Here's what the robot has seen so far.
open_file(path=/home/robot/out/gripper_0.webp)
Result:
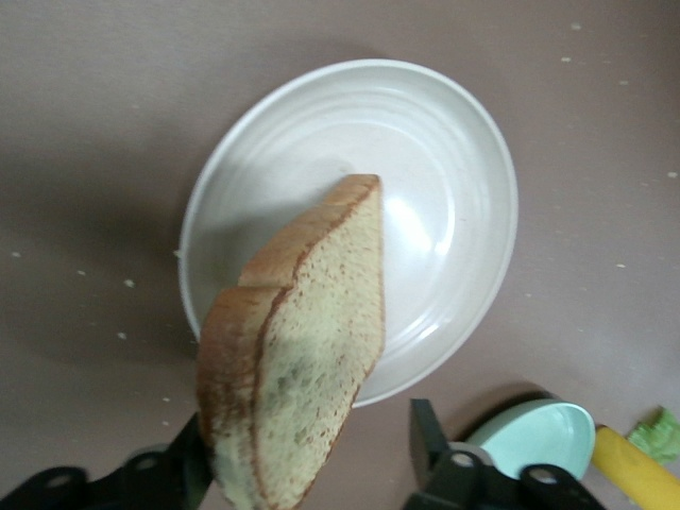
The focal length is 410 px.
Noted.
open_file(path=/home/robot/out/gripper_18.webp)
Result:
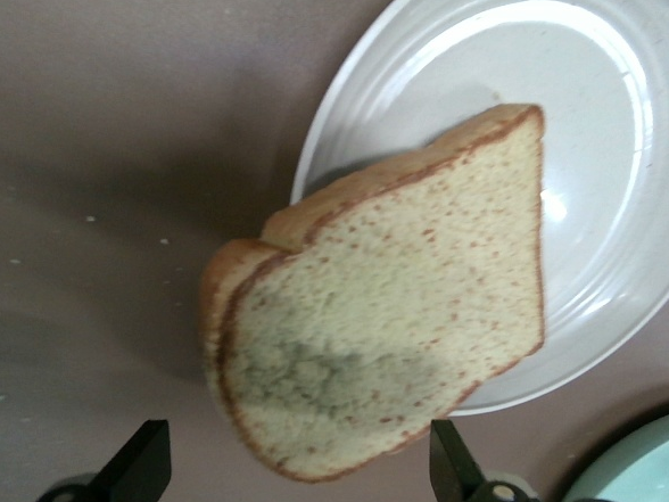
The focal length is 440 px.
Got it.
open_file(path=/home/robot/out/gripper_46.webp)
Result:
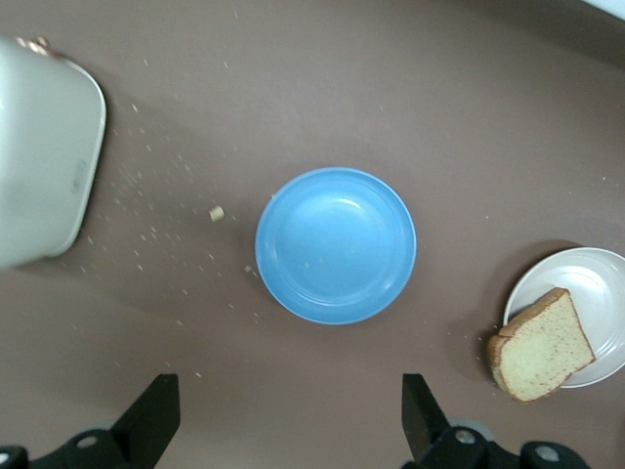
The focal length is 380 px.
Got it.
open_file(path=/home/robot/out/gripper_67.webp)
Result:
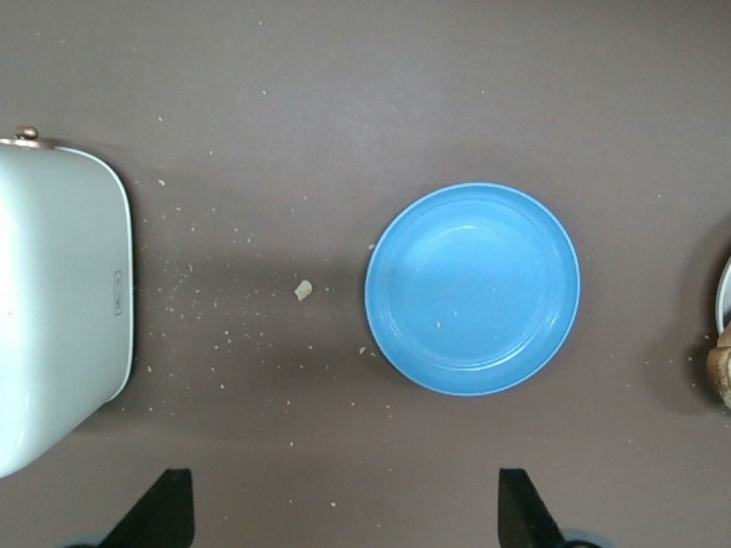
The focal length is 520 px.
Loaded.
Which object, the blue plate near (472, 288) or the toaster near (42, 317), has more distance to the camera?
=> the blue plate
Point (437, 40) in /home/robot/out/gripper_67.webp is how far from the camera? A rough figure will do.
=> 45 cm
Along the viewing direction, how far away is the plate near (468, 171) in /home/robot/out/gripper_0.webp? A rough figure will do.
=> 24 cm
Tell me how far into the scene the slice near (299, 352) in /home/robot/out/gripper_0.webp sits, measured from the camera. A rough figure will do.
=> 14 cm
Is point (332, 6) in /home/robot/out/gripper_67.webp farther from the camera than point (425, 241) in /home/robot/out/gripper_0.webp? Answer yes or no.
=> yes
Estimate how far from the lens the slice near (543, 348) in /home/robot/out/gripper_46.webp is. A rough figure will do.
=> 48 cm
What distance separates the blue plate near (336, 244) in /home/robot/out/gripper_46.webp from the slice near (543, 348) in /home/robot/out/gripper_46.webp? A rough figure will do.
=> 30 cm
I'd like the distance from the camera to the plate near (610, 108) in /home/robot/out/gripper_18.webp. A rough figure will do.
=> 18 cm
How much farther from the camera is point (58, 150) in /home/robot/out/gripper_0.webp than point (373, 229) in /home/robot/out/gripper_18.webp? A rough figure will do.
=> 4 cm
